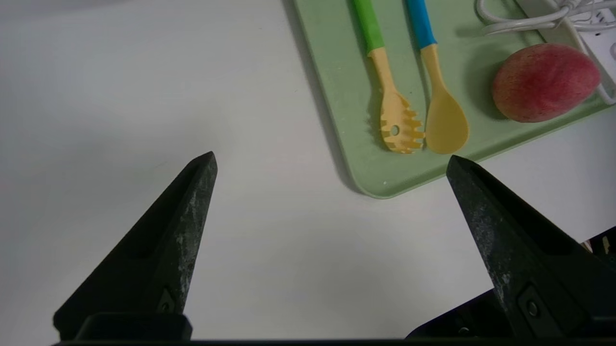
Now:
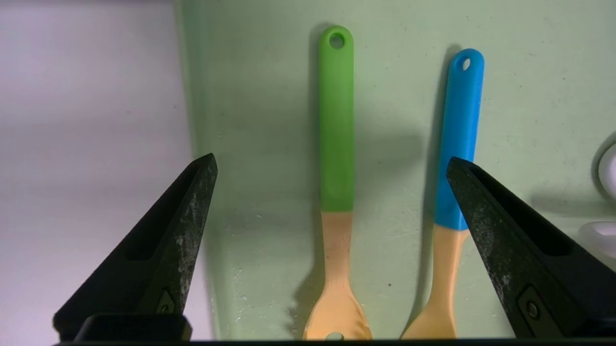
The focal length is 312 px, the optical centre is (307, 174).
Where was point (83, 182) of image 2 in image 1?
[241, 72]
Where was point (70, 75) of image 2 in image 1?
[226, 14]
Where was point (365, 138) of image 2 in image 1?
[376, 16]
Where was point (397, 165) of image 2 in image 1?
[394, 26]
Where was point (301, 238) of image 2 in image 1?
[361, 75]
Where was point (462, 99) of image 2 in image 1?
out of view
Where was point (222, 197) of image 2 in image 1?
[318, 61]
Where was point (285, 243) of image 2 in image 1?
[355, 80]
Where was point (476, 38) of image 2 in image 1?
out of view
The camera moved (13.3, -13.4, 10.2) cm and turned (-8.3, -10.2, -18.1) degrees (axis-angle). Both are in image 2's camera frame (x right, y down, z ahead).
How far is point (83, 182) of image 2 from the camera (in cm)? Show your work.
Same point in image 1: (241, 72)
Lens distortion: small
Without the rotation = (241, 72) rotated by (8.3, 10.2, 18.1) degrees = (338, 14)
Shift in x = 338 − 83 = 255 px
Pixels from centre = 338 − 307 = 31 px
Depth = (focal length × move right − pixels from centre × move ahead) / shift = (312 × 13.3 − 31 × 10.2) / 255 = (4149.6 − 316.2) / 255 = 3833.4 / 255 = 15.0 cm
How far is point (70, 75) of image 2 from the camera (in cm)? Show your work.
Same point in image 1: (226, 14)
Lens distortion: small
Without the rotation = (226, 14) rotated by (8.3, 10.2, 18.1) degrees = (342, -55)
Shift in x = 342 − 70 = 272 px
Pixels from centre = 342 − 307 = 35 px
Depth = (focal length × move right − pixels from centre × move ahead) / shift = (312 × 13.3 − 35 × 10.2) / 272 = (4149.6 − 357) / 272 = 3792.6 / 272 = 13.9 cm
